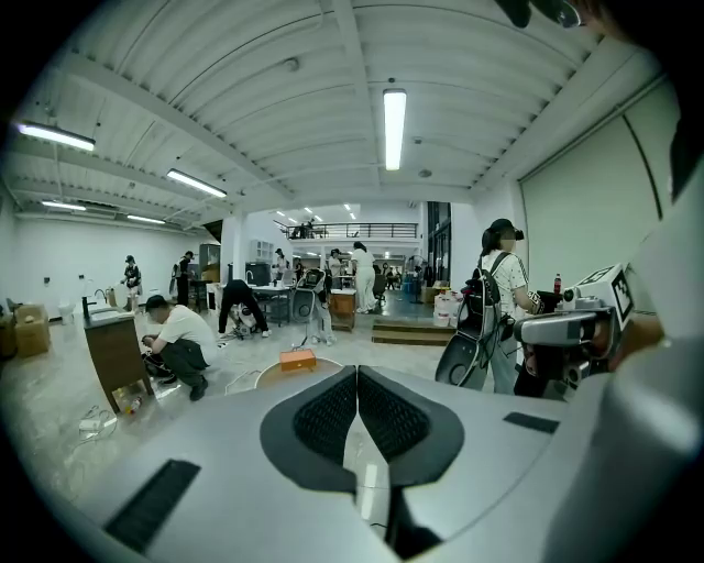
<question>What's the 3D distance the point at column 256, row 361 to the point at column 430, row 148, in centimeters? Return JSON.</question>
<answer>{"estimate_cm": 378}</answer>
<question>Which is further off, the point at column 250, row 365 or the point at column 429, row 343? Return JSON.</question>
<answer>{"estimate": "point at column 429, row 343"}</answer>
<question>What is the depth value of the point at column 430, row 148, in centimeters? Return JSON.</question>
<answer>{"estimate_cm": 188}</answer>
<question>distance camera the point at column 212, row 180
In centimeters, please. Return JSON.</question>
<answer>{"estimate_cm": 242}</answer>
